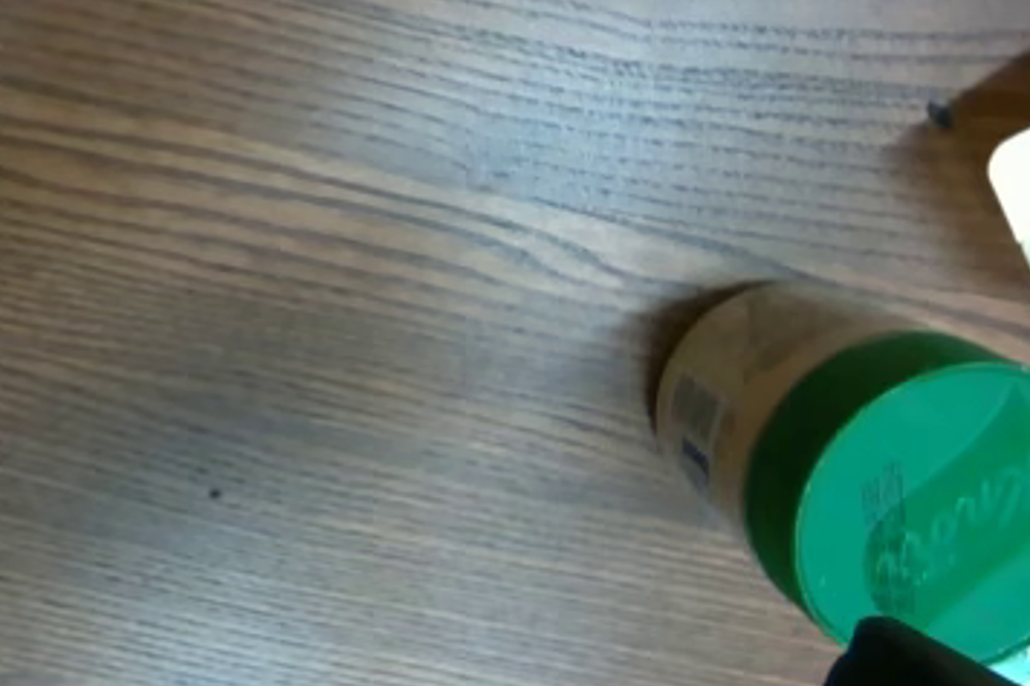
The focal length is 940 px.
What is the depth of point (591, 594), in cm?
27.2
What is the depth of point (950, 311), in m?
0.26
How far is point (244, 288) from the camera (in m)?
0.25
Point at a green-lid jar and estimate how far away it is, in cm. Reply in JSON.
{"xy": [904, 464], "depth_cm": 17.8}
